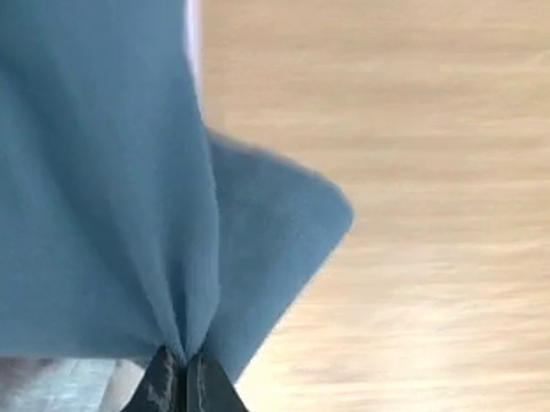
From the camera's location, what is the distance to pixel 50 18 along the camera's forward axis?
203 mm

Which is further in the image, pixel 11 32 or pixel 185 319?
pixel 11 32

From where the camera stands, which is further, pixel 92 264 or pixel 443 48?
pixel 443 48

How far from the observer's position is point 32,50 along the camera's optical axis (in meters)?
0.204

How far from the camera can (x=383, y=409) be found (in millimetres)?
388

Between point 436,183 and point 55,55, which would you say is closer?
point 55,55

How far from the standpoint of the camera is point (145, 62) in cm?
19.0

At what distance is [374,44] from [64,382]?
0.792 ft

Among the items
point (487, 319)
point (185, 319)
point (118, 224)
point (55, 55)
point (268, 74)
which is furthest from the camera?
point (487, 319)

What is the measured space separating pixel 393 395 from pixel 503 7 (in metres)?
0.223

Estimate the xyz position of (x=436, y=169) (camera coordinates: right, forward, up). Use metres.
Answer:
(0.088, 0.396, 0.019)

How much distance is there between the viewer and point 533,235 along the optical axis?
410 millimetres

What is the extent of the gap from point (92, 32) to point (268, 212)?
0.072m

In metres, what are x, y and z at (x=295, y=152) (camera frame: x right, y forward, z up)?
(0.010, 0.378, 0.028)

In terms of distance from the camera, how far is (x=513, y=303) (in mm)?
407

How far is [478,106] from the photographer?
1.320 ft

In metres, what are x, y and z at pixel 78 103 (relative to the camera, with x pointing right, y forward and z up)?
(-0.054, 0.189, 0.028)

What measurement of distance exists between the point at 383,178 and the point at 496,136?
2.75 inches

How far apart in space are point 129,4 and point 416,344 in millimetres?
264

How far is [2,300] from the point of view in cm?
19.1

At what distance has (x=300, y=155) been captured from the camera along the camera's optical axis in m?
0.378

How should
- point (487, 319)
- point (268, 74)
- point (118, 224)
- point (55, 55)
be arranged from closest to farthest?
1. point (118, 224)
2. point (55, 55)
3. point (268, 74)
4. point (487, 319)
